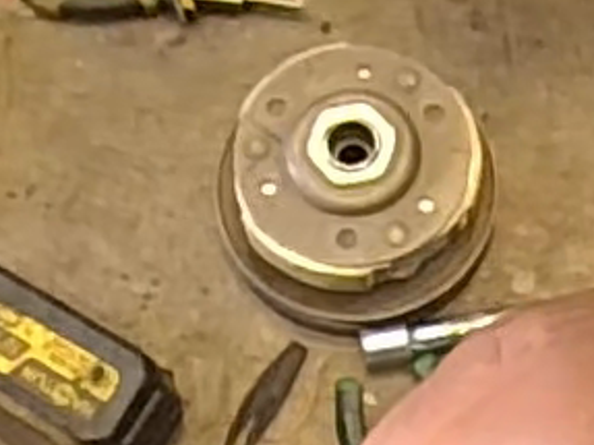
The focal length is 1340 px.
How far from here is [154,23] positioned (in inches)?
30.46

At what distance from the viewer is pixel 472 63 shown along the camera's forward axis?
0.747 metres

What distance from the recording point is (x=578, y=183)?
28.13 inches

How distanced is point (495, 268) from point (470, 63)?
0.401 ft

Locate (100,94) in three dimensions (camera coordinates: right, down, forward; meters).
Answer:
(-0.110, -0.072, 0.761)

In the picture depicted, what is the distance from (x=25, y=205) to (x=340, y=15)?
206 millimetres

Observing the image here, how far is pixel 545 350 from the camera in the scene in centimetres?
26.8

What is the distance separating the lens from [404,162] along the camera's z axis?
0.648 m

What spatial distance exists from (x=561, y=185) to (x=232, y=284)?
0.603 ft

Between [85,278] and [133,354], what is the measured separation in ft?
0.373

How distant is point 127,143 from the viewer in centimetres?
75.0

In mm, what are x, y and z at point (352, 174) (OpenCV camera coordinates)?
(27, -23, 645)

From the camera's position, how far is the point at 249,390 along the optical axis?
68.8 centimetres

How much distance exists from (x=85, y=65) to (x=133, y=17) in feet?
0.127

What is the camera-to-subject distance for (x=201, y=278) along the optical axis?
2.358ft

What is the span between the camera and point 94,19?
777 mm

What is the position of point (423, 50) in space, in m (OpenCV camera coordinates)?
(0.071, -0.096, 0.754)

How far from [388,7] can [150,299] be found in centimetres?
21.4
